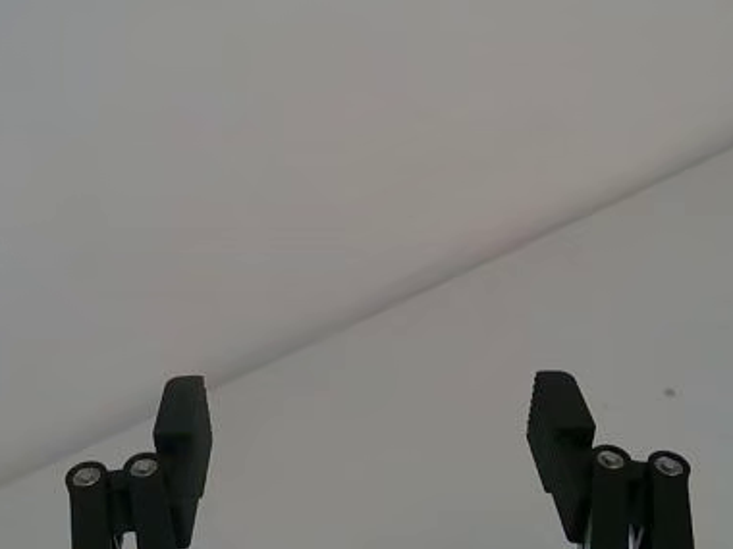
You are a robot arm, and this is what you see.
shallower of point [548, 261] and point [625, 193] = point [548, 261]
point [573, 22] range from camera = 491 mm
point [635, 341] depth from viewpoint = 407 mm
point [699, 424] depth estimate = 345 mm
straight-line distance point [635, 341] to point [625, 193] = 210 mm
point [494, 451] camera depth = 349 mm
range to point [107, 116] = 375 mm
